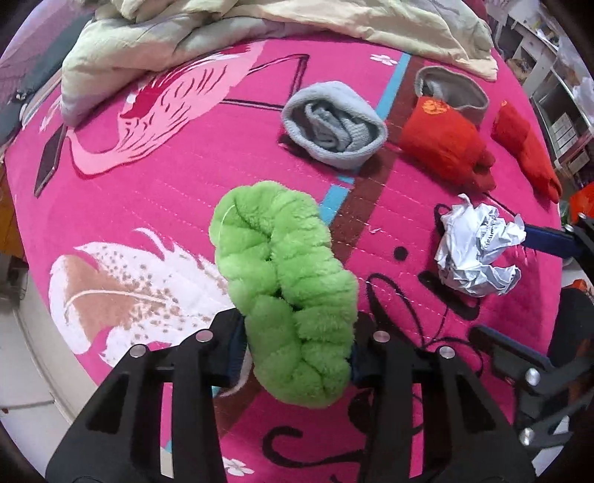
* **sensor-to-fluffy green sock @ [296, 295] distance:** 0.079 meters
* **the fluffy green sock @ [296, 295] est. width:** 0.044 meters
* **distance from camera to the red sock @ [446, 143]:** 0.119 meters
